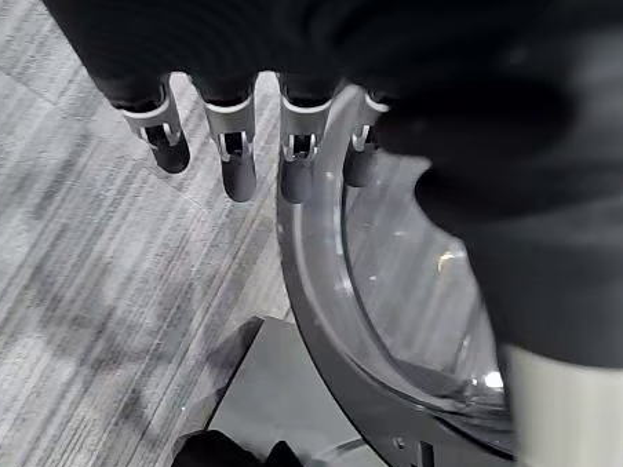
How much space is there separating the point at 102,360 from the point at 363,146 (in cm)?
49.4

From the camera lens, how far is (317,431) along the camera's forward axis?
1.432ft

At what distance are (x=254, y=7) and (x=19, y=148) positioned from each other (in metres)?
0.487

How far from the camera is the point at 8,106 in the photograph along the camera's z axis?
0.434 m

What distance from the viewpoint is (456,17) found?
5.3cm

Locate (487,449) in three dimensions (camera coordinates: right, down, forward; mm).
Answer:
(113, 141, 288)

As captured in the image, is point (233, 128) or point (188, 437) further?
point (188, 437)

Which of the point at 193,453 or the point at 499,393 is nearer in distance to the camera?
the point at 499,393

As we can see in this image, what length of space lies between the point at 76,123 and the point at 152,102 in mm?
418

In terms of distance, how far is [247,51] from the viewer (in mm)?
80

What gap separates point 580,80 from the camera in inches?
1.97

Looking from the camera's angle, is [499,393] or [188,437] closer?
[499,393]

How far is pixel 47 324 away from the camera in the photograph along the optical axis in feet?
1.554

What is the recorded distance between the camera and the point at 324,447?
421 mm

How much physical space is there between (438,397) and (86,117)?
0.454 metres

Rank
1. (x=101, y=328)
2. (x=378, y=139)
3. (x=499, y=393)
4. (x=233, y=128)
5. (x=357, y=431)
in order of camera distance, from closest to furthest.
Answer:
(x=378, y=139)
(x=233, y=128)
(x=499, y=393)
(x=357, y=431)
(x=101, y=328)

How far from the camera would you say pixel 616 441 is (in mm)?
79

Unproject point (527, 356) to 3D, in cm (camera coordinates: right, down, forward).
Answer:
(3.7, 2.1, 7.7)

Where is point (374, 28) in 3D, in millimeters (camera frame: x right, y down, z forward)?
(8, -28, 60)

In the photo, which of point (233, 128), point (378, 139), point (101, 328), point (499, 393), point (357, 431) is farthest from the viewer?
point (101, 328)

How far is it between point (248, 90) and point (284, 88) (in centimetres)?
1.3

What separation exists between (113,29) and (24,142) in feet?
1.520

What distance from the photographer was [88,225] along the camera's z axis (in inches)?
19.20
